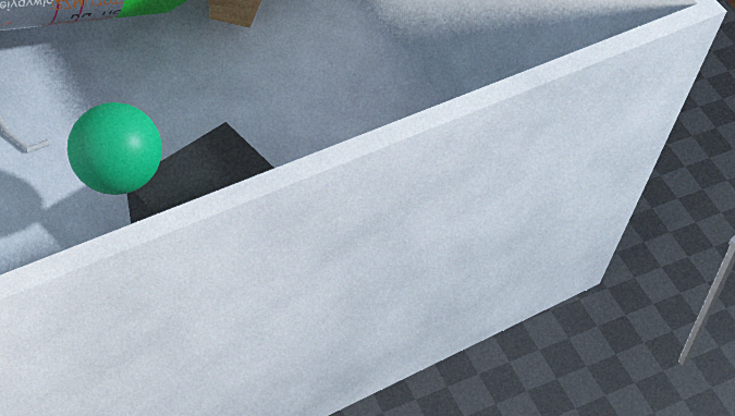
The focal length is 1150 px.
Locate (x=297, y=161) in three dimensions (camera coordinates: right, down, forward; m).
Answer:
(-0.026, -0.017, 0.426)

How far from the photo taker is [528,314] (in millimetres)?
650

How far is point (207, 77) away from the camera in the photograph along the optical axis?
73.6cm

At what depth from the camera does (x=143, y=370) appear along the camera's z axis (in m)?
0.467

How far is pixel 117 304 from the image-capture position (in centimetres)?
42.0

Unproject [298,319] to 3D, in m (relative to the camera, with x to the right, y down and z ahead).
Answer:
(-0.030, 0.049, 0.506)

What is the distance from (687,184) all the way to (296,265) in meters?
0.346

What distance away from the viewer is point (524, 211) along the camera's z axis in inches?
21.38

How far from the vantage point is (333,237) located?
467 mm

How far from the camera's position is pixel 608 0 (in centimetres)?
55.2

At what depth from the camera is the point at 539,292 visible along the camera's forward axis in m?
0.633

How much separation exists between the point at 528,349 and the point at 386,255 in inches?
6.78

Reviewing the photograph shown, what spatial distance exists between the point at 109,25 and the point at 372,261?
1.110ft

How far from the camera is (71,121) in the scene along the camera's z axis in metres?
0.705

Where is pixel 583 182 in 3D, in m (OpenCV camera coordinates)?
(0.104, -0.012, 0.553)
